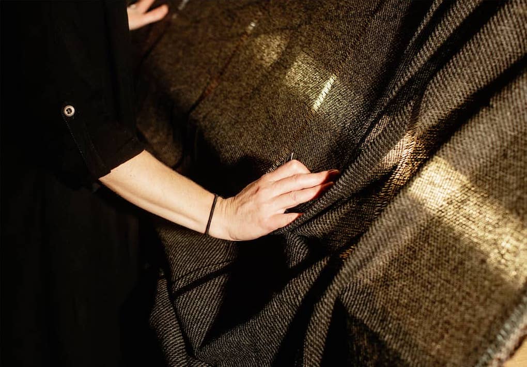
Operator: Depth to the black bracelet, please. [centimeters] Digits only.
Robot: 68.8
